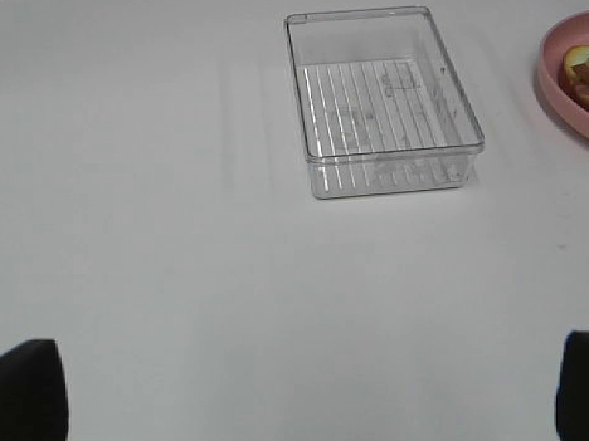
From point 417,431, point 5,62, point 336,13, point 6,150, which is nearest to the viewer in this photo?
point 417,431

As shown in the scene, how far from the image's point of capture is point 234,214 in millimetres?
474

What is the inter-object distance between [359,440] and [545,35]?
0.410 m

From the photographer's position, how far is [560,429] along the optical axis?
120 mm

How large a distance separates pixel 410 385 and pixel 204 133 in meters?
0.275

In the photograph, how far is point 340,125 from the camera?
1.770 ft

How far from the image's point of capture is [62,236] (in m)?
0.462

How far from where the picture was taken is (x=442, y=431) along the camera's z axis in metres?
0.362

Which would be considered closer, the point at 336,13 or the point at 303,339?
the point at 303,339

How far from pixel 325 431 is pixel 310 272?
114 millimetres

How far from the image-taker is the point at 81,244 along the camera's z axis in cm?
45.7

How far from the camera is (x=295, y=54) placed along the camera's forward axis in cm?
58.6

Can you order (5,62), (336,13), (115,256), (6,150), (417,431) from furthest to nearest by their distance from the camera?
(5,62) → (336,13) → (6,150) → (115,256) → (417,431)

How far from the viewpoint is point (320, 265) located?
0.442 metres

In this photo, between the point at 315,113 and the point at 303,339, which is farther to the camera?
the point at 315,113

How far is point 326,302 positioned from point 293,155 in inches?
5.75

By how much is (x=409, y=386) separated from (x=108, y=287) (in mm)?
212

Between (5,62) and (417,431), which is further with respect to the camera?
(5,62)

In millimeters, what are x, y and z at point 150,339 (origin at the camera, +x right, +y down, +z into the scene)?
(-93, 77, 405)

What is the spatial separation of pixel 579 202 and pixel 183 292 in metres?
0.307

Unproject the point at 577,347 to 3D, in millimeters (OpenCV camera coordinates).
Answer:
(52, 23, 113)

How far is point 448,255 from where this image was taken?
17.56 inches

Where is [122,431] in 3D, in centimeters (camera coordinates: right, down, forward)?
(-10.0, 12.3, 36.7)
